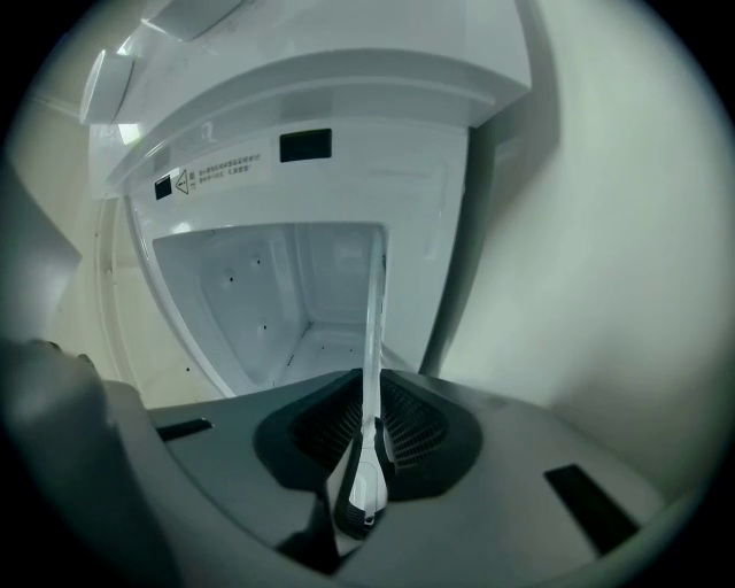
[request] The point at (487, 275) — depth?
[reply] I'd estimate 75 millimeters.
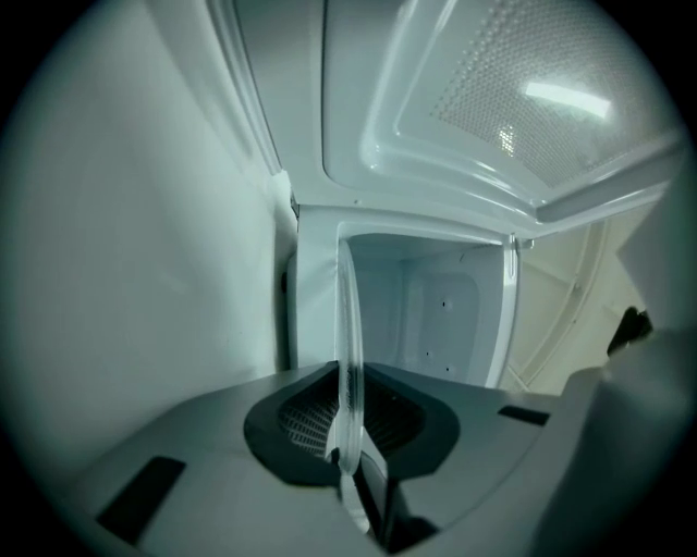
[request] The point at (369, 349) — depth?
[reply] I'd estimate 370 millimeters.
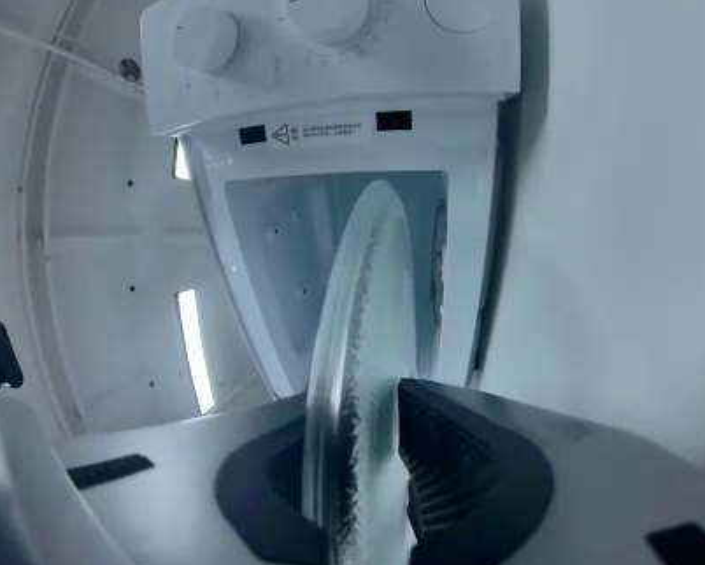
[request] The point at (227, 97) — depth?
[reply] I'd estimate 128 millimeters.
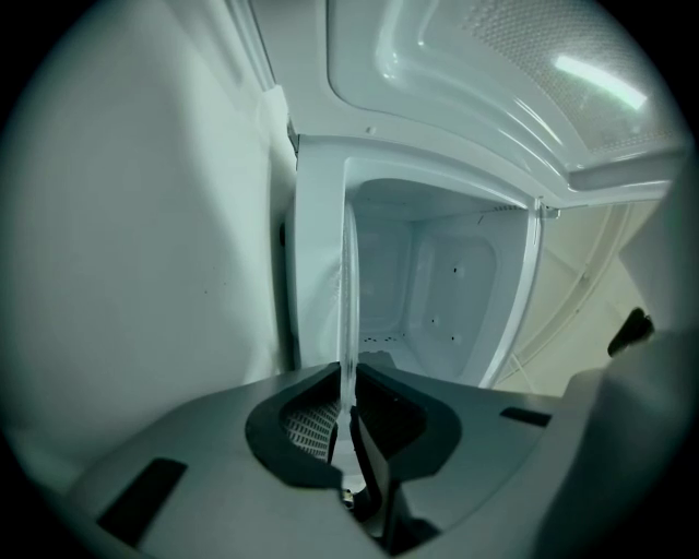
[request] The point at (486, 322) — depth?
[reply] I'd estimate 157 millimeters.
